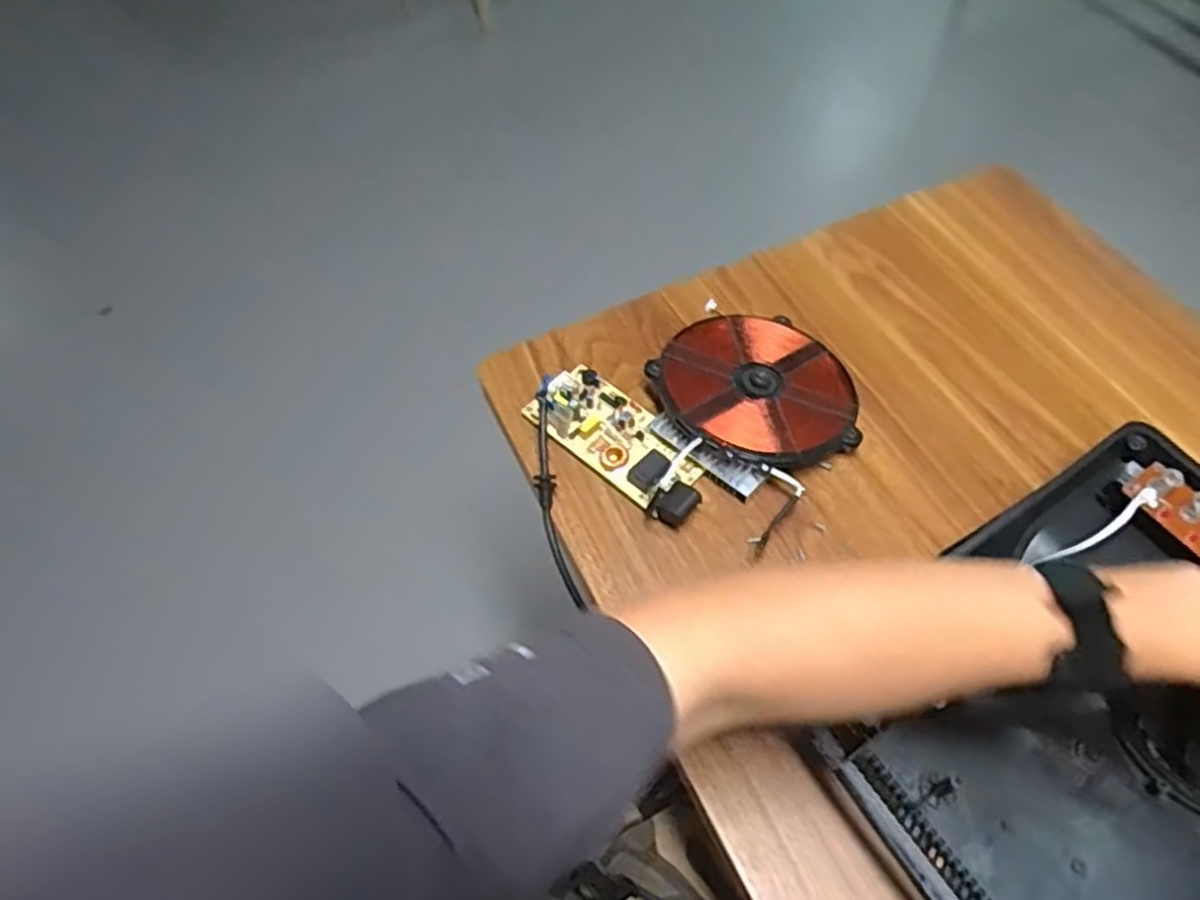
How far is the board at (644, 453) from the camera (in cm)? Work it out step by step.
Edge pixels: (551, 374), (747, 496)
Actual size ~ 17.6 cm
Size in the image = sqrt((747 - 551)**2 + (496 - 374)**2) = 231 px
Focal length ~ 750 px
Depth = focal length * actual size / size in the image = 750 * 17.6 / 231 = 57.1 cm
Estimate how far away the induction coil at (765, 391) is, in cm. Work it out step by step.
Edge pixels: (665, 344), (860, 440)
Actual size ~ 17.3 cm
Size in the image = sqrt((860 - 665)**2 + (440 - 344)**2) = 217 px
Depth = focal length * actual size / size in the image = 750 * 17.3 / 217 = 59.8 cm
